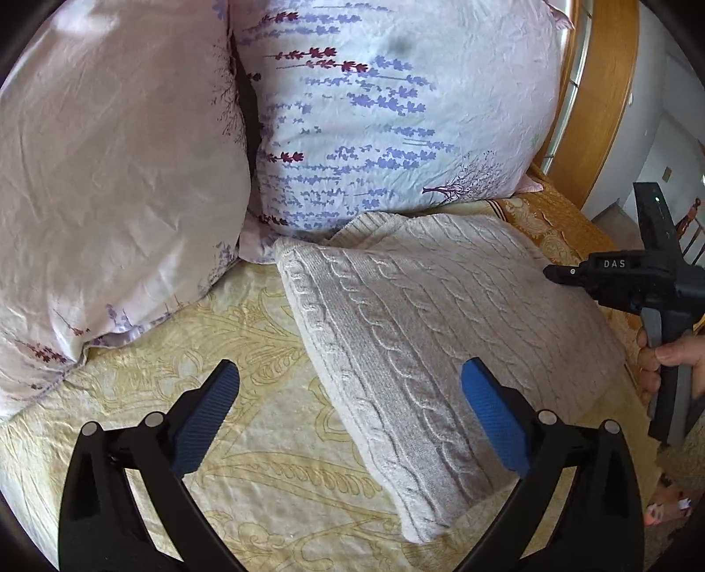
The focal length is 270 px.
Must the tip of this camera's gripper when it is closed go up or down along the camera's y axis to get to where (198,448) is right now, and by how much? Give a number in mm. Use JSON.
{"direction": "down", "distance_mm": 18}

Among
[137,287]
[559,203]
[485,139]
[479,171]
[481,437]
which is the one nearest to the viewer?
[481,437]

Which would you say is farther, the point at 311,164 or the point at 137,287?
the point at 311,164

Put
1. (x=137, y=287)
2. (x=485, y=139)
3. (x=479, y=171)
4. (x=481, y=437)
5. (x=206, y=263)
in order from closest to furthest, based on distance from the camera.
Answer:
1. (x=481, y=437)
2. (x=137, y=287)
3. (x=206, y=263)
4. (x=485, y=139)
5. (x=479, y=171)

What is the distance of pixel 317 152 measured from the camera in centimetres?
20.4

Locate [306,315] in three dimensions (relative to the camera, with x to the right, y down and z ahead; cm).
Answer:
(-3.0, 1.9, 18.0)

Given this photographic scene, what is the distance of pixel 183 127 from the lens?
0.124 metres

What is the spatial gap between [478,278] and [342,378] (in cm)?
13.6

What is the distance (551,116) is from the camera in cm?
22.7

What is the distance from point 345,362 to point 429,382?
1.98 inches

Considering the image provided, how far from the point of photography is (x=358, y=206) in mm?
252

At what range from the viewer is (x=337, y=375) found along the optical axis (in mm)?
153

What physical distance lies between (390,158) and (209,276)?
191 millimetres

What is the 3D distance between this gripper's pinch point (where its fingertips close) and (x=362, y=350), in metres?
0.027

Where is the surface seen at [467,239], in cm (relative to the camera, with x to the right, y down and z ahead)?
(11.4, -4.7, 24.3)

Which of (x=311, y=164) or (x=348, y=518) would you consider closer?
(x=348, y=518)

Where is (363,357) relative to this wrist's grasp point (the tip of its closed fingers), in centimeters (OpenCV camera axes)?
(0.8, 0.6, 2.3)

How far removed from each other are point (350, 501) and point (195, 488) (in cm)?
11.1

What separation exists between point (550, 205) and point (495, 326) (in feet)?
1.180

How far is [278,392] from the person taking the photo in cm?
18.3

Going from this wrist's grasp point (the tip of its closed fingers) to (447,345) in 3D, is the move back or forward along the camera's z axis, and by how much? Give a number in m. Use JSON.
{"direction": "forward", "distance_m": 0.027}

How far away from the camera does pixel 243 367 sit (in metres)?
0.193

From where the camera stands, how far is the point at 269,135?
195 mm

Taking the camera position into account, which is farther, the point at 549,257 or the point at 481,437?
the point at 549,257

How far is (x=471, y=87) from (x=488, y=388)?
237 mm

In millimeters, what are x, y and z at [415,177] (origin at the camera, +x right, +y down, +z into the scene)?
(64, -108, 244)

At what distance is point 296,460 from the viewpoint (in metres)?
0.153
